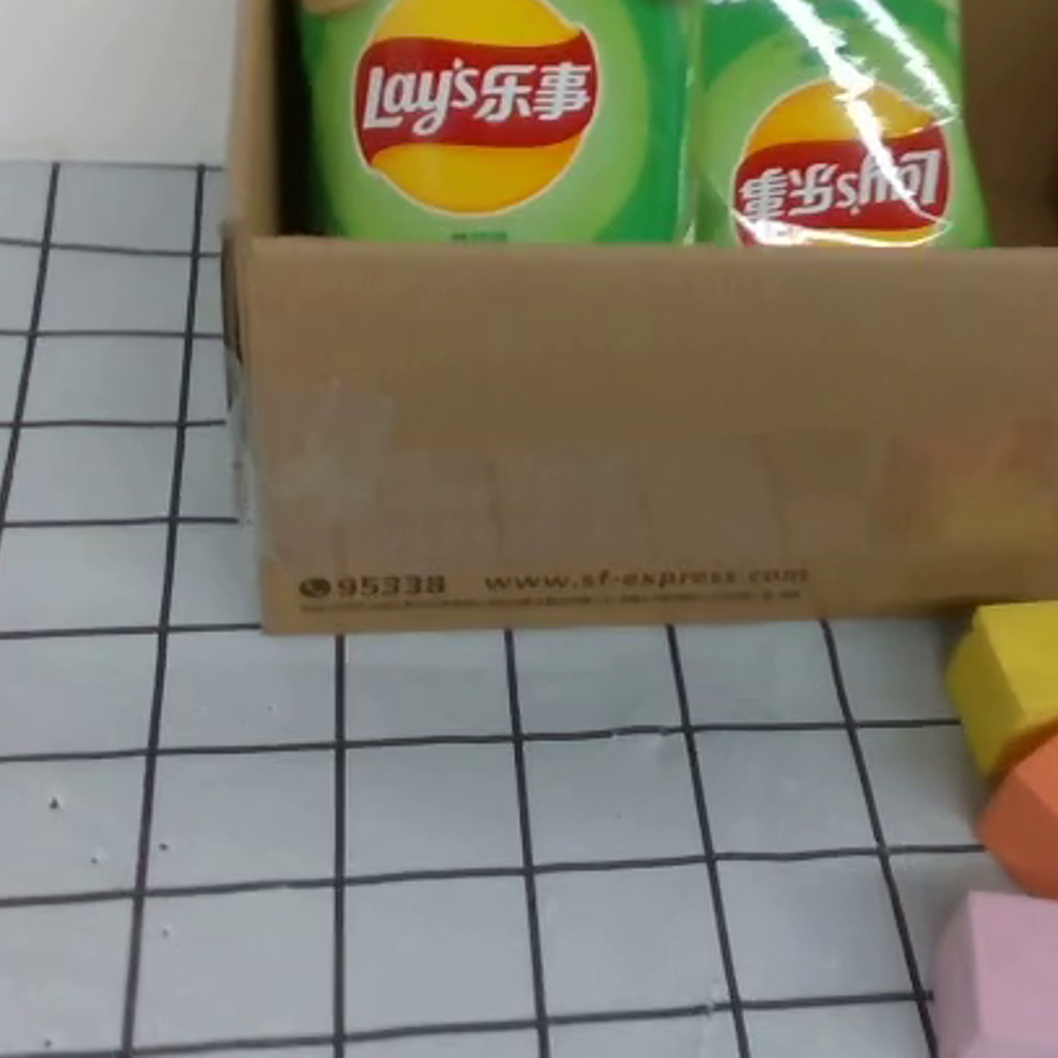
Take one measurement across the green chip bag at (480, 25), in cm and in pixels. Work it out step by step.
Physical size ≈ 11.3 cm
Edges: (300, 25), (695, 25)
Size in pixels = 695 − 300 = 395 px
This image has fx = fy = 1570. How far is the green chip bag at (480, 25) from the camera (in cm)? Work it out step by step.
Distance = focal length × physical size / size in pixels = 1570 × 11.3 / 395 = 44.9 cm
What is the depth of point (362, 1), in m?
0.45
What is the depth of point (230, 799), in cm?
42.8
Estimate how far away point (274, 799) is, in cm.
42.9
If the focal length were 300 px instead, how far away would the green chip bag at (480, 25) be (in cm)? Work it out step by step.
Distance = focal length × physical size / size in pixels = 300 × 11.3 / 395 = 8.6 cm
